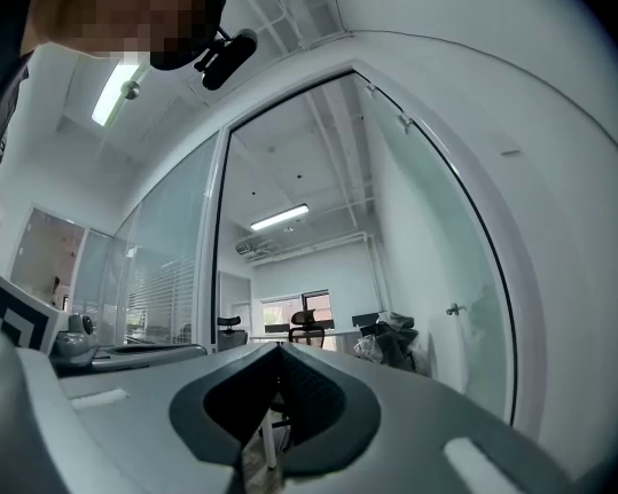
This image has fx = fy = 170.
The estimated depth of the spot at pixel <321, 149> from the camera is 2.81 m.
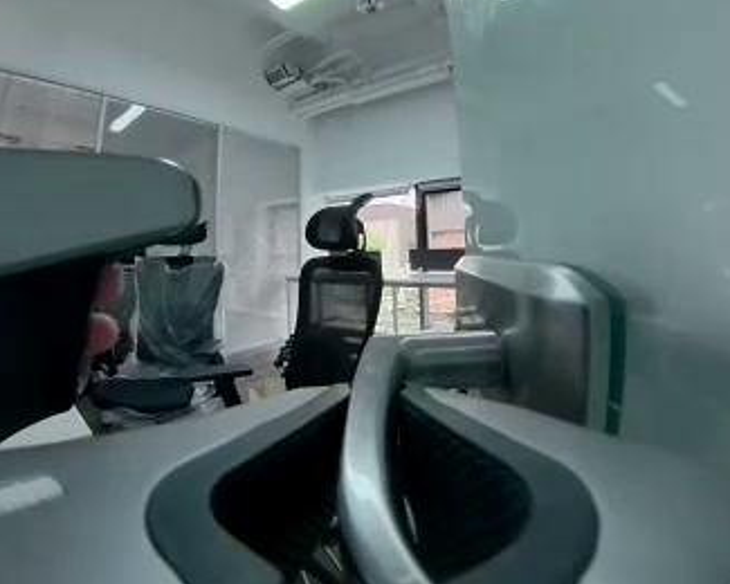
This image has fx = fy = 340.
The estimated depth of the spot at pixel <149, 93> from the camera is 2.57 m.
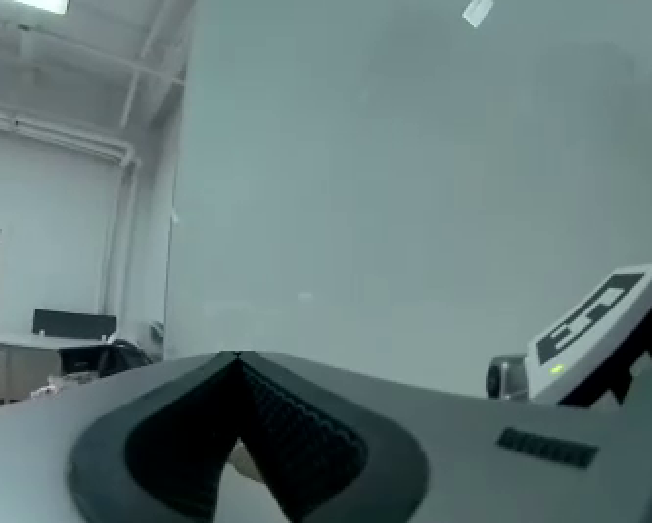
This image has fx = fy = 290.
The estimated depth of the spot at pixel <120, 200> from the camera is 2.71 m.
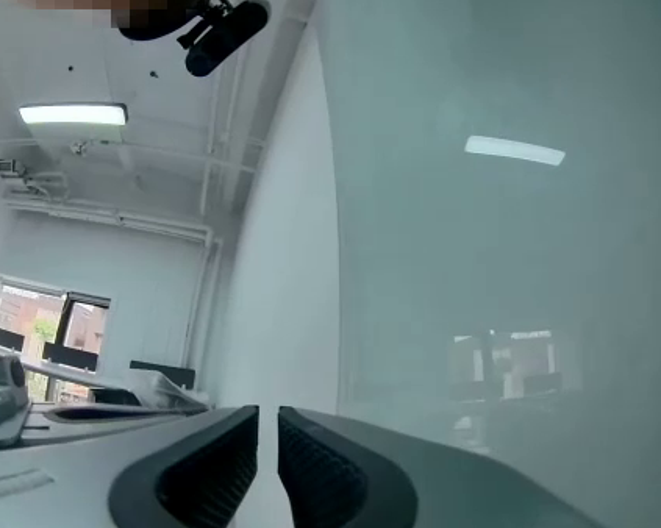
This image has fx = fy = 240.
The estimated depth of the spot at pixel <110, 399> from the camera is 0.78 m.
